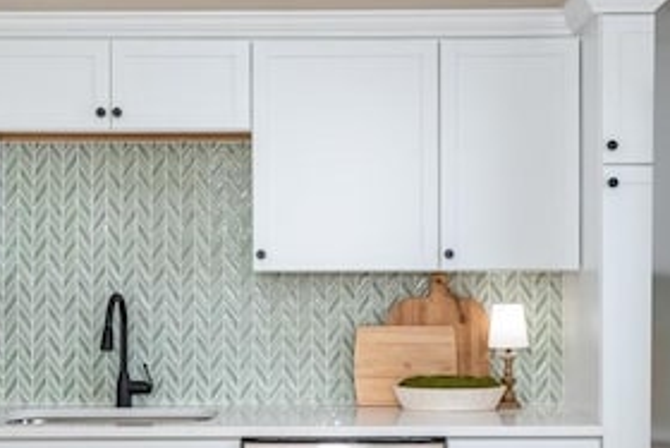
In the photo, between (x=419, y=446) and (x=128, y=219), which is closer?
(x=419, y=446)

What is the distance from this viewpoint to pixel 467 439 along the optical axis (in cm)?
349

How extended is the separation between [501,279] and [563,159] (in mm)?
518

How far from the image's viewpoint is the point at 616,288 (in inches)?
140

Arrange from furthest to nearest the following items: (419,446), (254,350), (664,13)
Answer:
1. (254,350)
2. (419,446)
3. (664,13)

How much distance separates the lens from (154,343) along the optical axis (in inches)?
161

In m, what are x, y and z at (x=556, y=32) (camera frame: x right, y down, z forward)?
(0.69, -0.59, 3.81)

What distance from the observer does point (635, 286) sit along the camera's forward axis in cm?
358

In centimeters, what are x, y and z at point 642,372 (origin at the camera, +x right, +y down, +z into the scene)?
(91, 44, 355)

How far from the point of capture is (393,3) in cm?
416

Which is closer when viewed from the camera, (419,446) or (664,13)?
(664,13)

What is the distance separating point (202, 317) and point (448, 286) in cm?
84

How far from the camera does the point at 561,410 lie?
390cm

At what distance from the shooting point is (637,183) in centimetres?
359

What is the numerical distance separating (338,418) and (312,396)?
45cm

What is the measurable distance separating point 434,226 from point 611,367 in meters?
0.70

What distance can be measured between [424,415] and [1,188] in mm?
1635

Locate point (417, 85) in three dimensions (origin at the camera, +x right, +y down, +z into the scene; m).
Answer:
(0.26, -0.43, 3.82)

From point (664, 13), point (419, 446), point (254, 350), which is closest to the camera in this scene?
point (664, 13)

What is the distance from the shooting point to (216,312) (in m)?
4.11

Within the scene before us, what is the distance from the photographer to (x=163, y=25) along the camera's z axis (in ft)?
12.5

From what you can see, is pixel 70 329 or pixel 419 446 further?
pixel 70 329

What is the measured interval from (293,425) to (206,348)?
70cm
